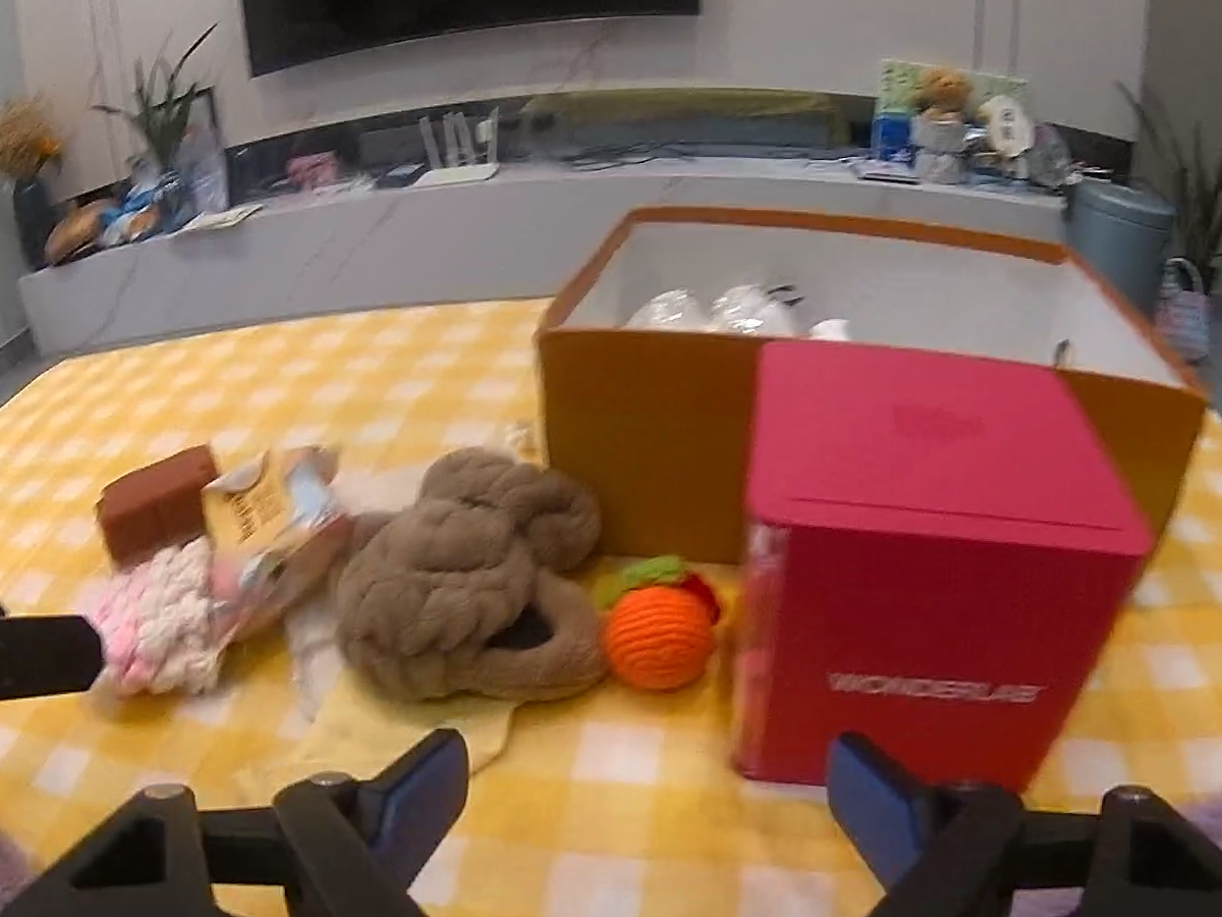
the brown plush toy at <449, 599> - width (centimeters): 8.7
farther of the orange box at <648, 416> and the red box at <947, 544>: orange box
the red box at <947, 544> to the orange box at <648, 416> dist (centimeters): 15.1
